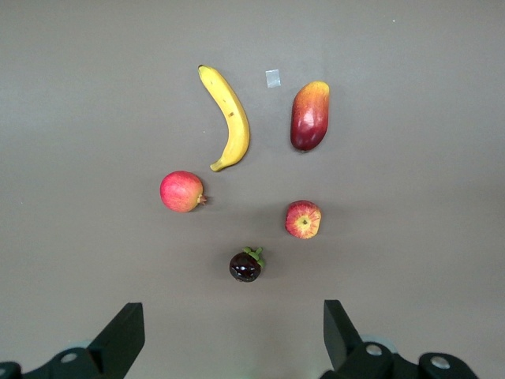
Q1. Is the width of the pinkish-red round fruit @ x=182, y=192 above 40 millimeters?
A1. Yes

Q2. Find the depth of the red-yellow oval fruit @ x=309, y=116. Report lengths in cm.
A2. 50.9

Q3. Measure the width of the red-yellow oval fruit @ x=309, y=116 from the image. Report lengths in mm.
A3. 63

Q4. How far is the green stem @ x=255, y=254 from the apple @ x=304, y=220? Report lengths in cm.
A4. 12.4

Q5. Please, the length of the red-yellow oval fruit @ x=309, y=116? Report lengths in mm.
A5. 114

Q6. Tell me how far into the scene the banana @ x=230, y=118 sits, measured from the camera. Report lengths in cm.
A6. 54.4

